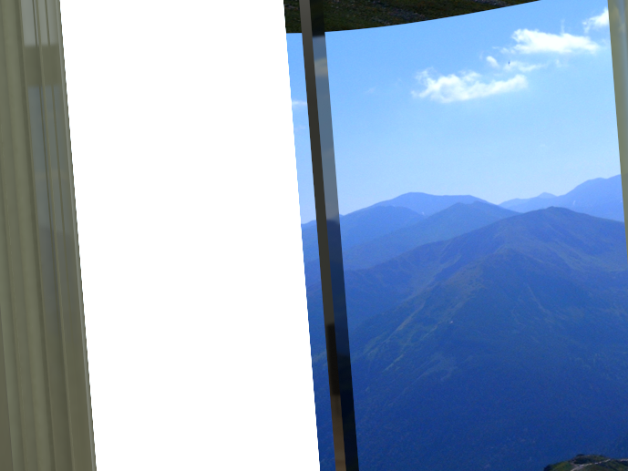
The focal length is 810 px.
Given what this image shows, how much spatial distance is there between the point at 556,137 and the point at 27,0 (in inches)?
250

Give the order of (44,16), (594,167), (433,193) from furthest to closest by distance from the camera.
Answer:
(433,193), (594,167), (44,16)

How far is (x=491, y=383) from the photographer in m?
8.83

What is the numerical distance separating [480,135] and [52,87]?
6244 mm

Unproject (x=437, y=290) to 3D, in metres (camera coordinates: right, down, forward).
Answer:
(1.39, 0.61, 9.02)

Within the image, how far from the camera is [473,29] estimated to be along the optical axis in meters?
8.96

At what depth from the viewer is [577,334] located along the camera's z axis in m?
8.49

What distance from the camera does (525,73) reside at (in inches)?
344

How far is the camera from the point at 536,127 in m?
8.70

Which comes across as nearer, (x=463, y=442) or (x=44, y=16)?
(x=44, y=16)

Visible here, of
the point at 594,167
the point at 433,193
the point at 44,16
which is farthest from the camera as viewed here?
the point at 433,193

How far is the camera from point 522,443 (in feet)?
28.5

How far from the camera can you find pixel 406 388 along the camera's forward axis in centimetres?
906

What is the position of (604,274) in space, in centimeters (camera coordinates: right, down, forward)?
(304, 41, 838)

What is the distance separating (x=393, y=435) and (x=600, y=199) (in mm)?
3432

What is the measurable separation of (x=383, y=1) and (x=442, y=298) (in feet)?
11.2

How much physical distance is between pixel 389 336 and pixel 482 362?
1069mm

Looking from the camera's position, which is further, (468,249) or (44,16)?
(468,249)

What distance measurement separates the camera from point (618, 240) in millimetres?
8319

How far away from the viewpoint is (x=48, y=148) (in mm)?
3414

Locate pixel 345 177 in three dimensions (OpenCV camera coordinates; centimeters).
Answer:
(36, -66, 920)

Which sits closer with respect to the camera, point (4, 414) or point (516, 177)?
point (4, 414)

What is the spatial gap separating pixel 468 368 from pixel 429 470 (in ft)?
4.08
